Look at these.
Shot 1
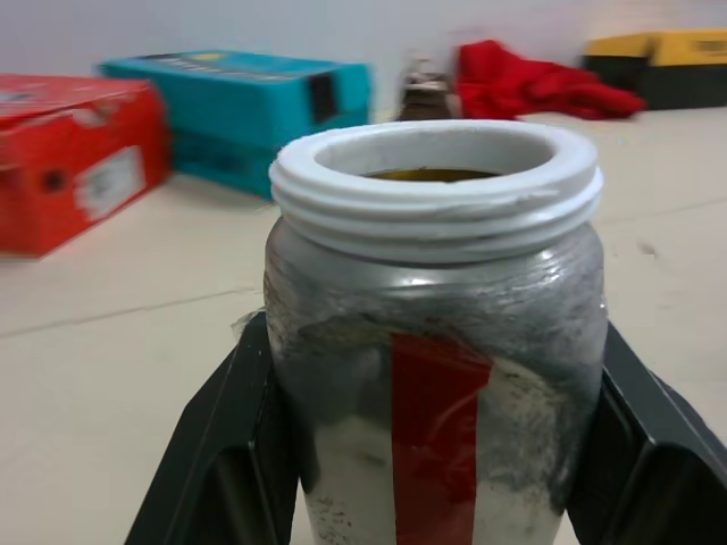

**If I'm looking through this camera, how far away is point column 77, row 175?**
Approximately 35.2 centimeters

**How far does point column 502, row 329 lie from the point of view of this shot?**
Approximately 5.3 centimeters

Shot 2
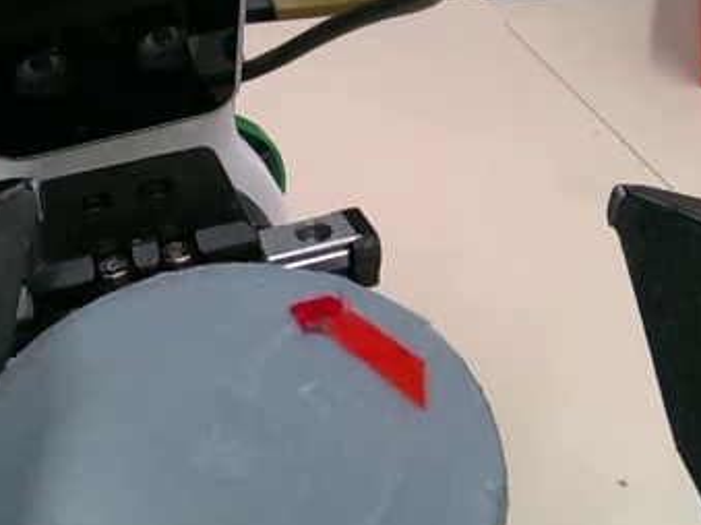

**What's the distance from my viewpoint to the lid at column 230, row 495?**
Approximately 6.9 centimeters

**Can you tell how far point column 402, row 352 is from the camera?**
Approximately 8.1 centimeters

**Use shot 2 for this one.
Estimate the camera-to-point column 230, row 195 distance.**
Approximately 14.7 centimeters

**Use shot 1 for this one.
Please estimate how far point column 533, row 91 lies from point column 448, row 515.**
Approximately 73.6 centimeters

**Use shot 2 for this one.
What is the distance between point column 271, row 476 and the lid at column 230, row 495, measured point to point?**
Approximately 0.4 centimeters

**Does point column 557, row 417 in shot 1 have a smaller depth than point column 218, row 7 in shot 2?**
Yes

